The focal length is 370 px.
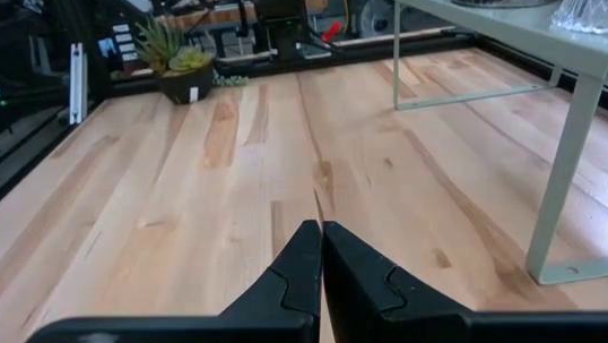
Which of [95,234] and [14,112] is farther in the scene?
[14,112]

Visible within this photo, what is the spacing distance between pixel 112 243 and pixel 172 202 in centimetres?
7.1

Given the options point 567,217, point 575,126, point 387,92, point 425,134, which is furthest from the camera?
point 387,92

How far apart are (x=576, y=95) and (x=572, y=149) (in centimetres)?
2.9

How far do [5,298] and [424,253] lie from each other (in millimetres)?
331

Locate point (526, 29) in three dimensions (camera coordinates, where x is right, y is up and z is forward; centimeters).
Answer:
(13.3, 8.5, 22.4)

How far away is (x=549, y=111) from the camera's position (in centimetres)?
45.9

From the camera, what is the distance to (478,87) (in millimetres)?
547

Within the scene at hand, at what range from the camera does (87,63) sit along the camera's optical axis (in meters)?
0.653

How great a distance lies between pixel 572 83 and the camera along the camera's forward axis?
0.505m

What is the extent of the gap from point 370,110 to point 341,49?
0.264 meters

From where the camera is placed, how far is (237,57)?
76.3 centimetres

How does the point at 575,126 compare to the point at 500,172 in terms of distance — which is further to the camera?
the point at 500,172

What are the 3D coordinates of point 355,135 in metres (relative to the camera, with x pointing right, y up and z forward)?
(0.063, 0.045, 0.461)

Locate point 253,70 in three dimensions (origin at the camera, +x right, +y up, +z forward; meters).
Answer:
(-0.097, 0.192, 0.704)

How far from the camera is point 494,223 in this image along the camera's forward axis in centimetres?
30.0

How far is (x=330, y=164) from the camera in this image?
0.405 metres

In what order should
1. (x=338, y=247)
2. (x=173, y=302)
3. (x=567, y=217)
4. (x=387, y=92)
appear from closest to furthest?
(x=338, y=247) → (x=173, y=302) → (x=567, y=217) → (x=387, y=92)

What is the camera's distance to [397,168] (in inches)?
15.21

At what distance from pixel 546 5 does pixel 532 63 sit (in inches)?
13.95

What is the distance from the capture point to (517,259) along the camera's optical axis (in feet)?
0.870

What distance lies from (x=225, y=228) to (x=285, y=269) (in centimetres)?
26.6

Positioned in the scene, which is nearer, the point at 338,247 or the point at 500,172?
the point at 338,247
